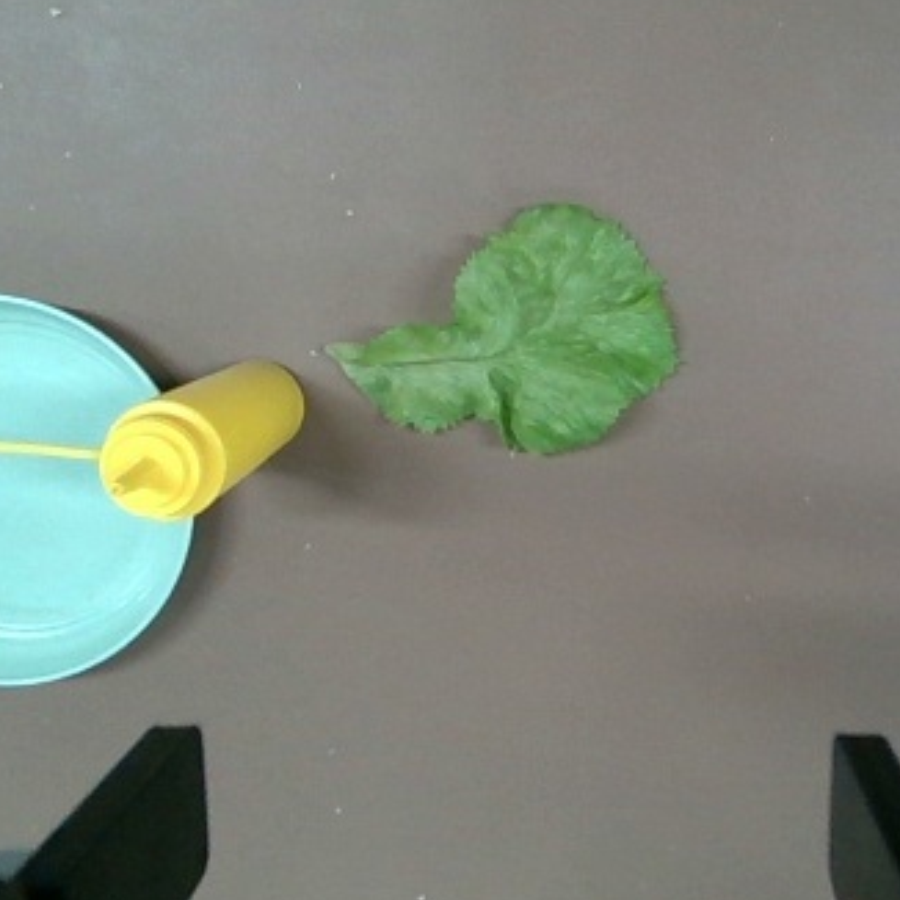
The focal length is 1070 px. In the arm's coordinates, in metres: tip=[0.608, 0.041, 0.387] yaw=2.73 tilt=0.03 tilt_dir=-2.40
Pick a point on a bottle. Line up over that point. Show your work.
Bottle: pixel (202, 443)
Spot straight below the gripper: (558, 420)
Offset right in the picture ≈ -0.139 m
Offset up in the picture ≈ 0.009 m, ignoring height (the point only appears below the landing spot because of the viewpoint)
Picture right, in the arm's axes = (cos(yaw), sin(yaw)) = (cos(2.73), sin(2.73)) = (-0.916, 0.400)
Picture up, in the arm's axes = (-sin(yaw), cos(yaw)) = (-0.400, -0.916)
Move = offset right × picture right + offset up × picture up = -0.139 × (-0.916, 0.400) + 0.009 × (-0.400, -0.916) = (0.124, -0.064) m
New position = tip + move = (0.608, 0.041) + (0.124, -0.064) = (0.732, -0.023) m
Length of the move = √(0.124² + (-0.064)²) = 0.140 m
Lined up to begin with (within 0.02 m)? 0.140 ≥ 0.02, so no
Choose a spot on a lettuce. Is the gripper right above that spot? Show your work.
Lettuce: pixel (536, 329)
Spot straight below the gripper: (558, 420)
Offset right in the picture ≈ -0.010 m
Offset up in the picture ≈ 0.047 m
Picture right, in the arm's axes = (cos(yaw), sin(yaw)) = (cos(2.73), sin(2.73)) = (-0.916, 0.400)
Picture up, in the arm's axes = (-sin(yaw), cos(yaw)) = (-0.400, -0.916)
Move = offset right × picture right + offset up × picture up = -0.010 × (-0.916, 0.400) + 0.047 × (-0.400, -0.916) = (-0.010, -0.047) m
New position = tip + move = (0.608, 0.041) + (-0.010, -0.047) = (0.598, -0.006) m
Length of the move = √((-0.010)² + (-0.047)²) = 0.048 m
Lined up (within 0.02 m)? 0.048 ≥ 0.02, so no
